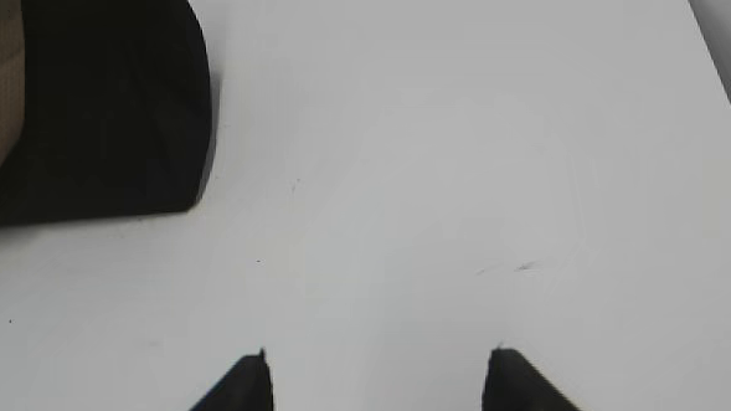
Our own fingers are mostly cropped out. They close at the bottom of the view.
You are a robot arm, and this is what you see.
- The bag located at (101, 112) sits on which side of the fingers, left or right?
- Left.
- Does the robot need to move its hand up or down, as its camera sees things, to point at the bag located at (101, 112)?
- Up.
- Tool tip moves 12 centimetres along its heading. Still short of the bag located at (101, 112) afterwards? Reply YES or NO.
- YES.
